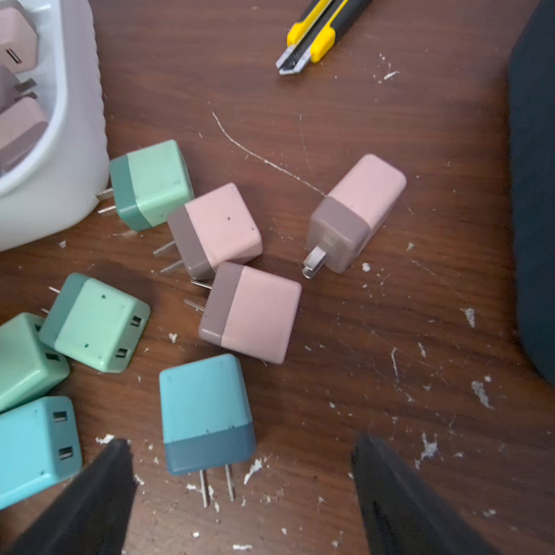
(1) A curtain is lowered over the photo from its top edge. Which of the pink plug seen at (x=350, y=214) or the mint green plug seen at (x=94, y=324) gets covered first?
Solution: The pink plug.
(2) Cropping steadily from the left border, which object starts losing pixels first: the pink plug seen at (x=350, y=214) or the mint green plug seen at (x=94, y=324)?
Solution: The mint green plug.
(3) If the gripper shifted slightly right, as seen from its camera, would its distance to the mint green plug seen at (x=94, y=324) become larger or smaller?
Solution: Larger.
